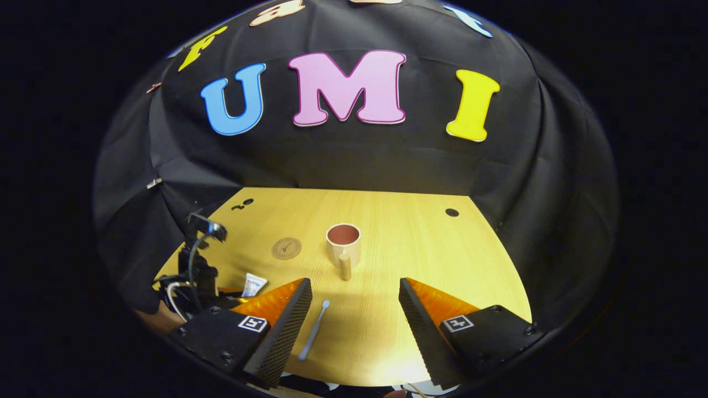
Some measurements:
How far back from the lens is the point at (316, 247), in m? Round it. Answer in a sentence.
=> The camera is separated from the point at (316, 247) by 0.48 metres.
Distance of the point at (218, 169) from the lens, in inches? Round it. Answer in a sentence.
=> The estimated depth of the point at (218, 169) from the camera is 27 inches.
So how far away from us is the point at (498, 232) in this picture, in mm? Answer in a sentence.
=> The range from the camera to the point at (498, 232) is 599 millimetres.
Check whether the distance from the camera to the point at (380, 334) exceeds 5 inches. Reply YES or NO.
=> YES
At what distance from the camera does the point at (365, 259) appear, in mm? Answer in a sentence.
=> In camera coordinates, the point at (365, 259) has a depth of 429 millimetres.
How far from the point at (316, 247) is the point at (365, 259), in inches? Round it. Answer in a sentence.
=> The distance of the point at (365, 259) from the point at (316, 247) is about 6 inches.
